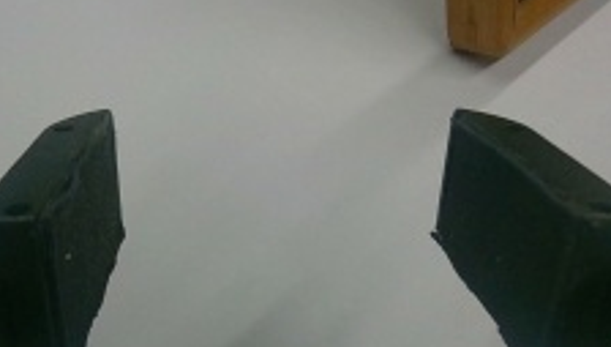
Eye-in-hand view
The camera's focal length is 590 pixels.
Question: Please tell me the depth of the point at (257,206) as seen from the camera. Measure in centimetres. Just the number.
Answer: 16.5

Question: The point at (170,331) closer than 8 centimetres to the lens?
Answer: No

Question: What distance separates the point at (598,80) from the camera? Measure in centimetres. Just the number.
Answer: 22.5

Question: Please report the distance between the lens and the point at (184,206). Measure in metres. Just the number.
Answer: 0.161

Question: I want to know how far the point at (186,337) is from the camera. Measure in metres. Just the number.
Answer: 0.138

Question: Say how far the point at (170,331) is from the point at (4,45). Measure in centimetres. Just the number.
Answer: 11.7

